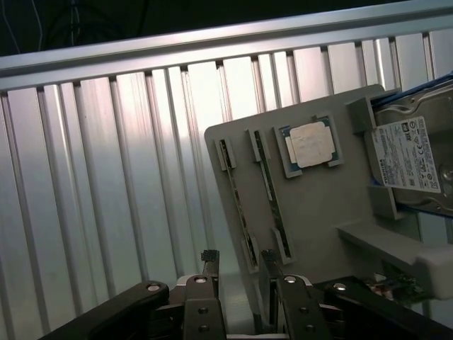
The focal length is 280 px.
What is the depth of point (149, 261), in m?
0.314
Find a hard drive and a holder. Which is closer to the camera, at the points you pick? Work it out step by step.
Hard drive: pixel (414, 156), depth ~ 23.2 cm
Holder: pixel (318, 213), depth ~ 30.8 cm
Comparison: 23.2 < 30.8
Answer: hard drive
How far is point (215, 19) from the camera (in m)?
1.113
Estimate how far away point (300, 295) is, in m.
0.094
